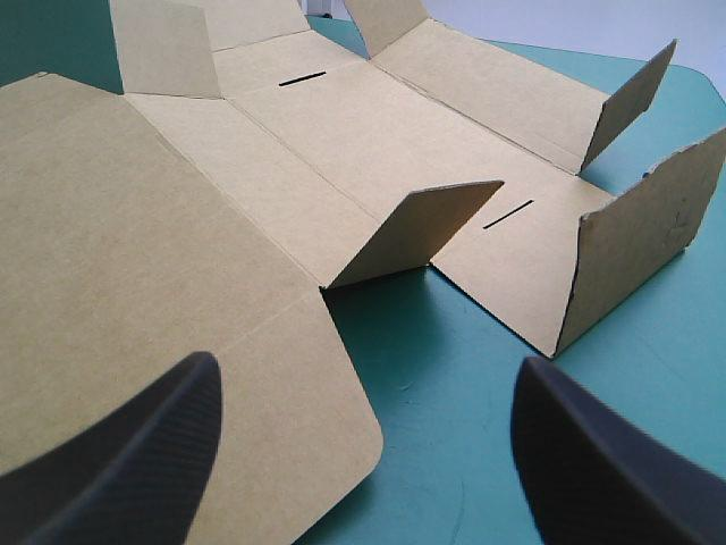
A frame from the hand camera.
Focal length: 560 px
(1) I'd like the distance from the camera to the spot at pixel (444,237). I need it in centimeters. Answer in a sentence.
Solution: The depth is 34.9cm.
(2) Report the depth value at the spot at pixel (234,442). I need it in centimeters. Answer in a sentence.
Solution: It's about 27.3cm away.
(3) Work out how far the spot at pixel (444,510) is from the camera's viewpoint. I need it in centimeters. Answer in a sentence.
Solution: That's 26.6cm.
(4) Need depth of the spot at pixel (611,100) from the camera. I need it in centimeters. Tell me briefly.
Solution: Approximately 41.7cm.
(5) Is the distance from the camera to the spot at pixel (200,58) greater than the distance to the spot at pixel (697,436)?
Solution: Yep.
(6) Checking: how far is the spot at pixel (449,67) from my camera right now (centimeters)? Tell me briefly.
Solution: Approximately 61.6cm.
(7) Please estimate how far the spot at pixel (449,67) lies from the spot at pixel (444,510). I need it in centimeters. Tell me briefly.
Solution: 47.8cm or so.
